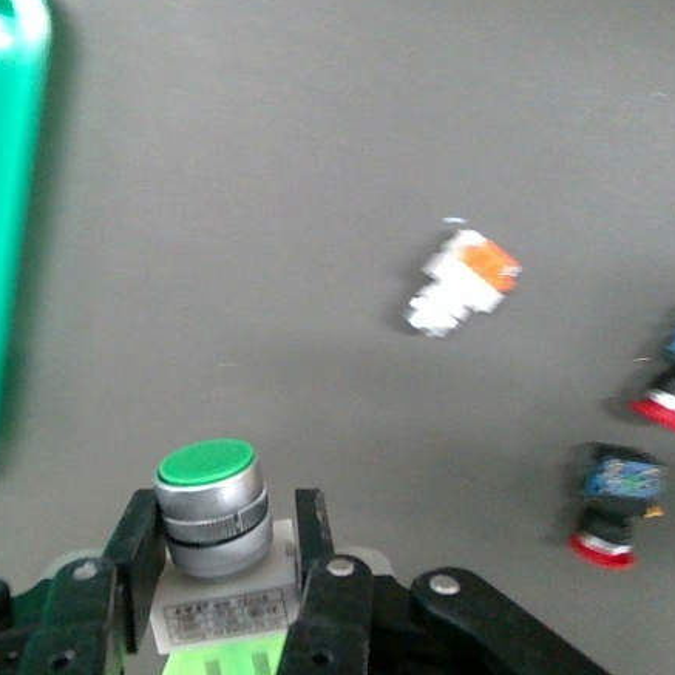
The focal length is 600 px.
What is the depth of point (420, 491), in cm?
41.4
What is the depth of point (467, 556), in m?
0.425
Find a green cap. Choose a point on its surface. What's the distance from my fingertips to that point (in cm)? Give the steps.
Where the fingertips would meet: at (229, 549), depth ≈ 16.4 cm
Green cap: at (209, 462), depth ≈ 14.7 cm
Ahead = object depth − fingertip depth = 14.7 − 16.4 = -1.7 cm
Right of the fingertips ≈ -0.4 cm
Down from the fingertips ≈ -2.8 cm
Distance = √(ahead² + right² + down²) = √((-1.7)² + (-0.4)² + (-2.8)²) = 3.3 cm
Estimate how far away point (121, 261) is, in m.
0.382
